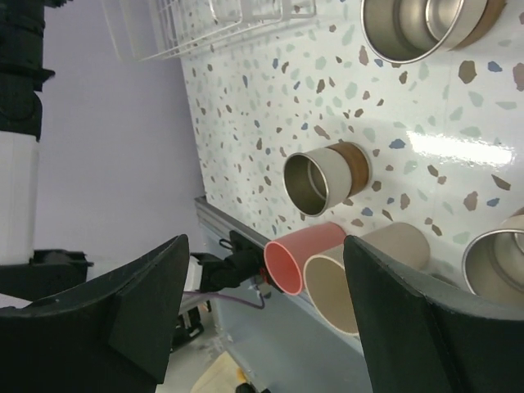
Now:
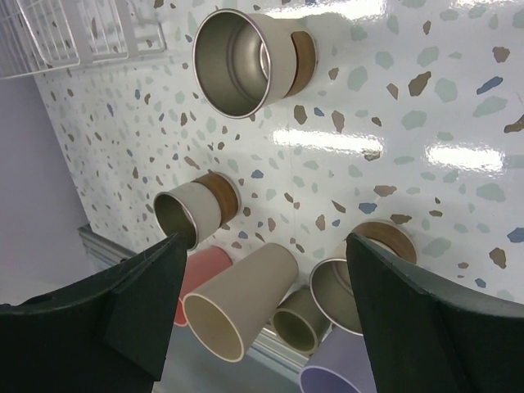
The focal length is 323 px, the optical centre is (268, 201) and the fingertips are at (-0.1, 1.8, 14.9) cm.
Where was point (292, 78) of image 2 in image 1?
[478, 17]
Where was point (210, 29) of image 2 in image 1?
out of view
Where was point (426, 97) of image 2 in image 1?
out of view
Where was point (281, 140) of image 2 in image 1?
[435, 104]
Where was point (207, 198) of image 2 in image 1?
[341, 164]
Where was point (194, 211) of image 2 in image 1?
[328, 175]
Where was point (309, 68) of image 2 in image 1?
[496, 10]
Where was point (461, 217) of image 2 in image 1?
out of view
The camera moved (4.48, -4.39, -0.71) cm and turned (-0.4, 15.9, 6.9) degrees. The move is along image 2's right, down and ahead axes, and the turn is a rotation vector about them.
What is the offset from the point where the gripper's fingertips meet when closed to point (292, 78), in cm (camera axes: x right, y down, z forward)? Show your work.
In image 1: (478, 17)
Lens distortion: small
Corrected for the turn = (478, 17) rotated by (0.4, -15.9, -6.9) degrees = (348, 19)
Disparity in y = 19 − 78 = -59 px
Pixels from centre = 19 − 201 = -182 px
Depth = (focal length × move down − pixels from centre × move ahead) ÷ disparity = (323 × (-4.39) − (-182) × (-0.71)) ÷ (-59) = (-1417.97 − 129.22) ÷ (-59) = -1547.19 ÷ (-59) = 26.2 cm
Right of the camera = (x − centre x) × depth ÷ focal length = (292 − 268) × 26.2 ÷ 323 = 1.9 cm
Down from the camera = (y − centre y) × depth ÷ focal length = (78 − 201) × 26.2 ÷ 323 = -10.0 cm
Offset = (right, down, depth) − fingertips = (1.9, -10.0, 26.2) − (-0.1, 1.8, 14.9) = (2.0, -11.8, 11.3) cm
Between the fingers? no
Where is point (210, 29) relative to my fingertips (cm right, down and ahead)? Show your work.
In image 1: out of view, so can't triangulate
Estimated depth ≈ 24.9 cm
Right of the camera = (x − centre x) × depth ÷ focal length = (210 − 268) × 24.9 ÷ 323 = -4.5 cm
Down from the camera = (y − centre y) × depth ÷ focal length = (29 − 201) × 24.9 ÷ 323 = -13.3 cm
Offset = (right, down, depth) − fingertips = (-4.5, -13.3, 24.9) − (-0.1, 1.8, 14.9) = (-4.4, -15.1, 10.0) cm
Between the fingers? no
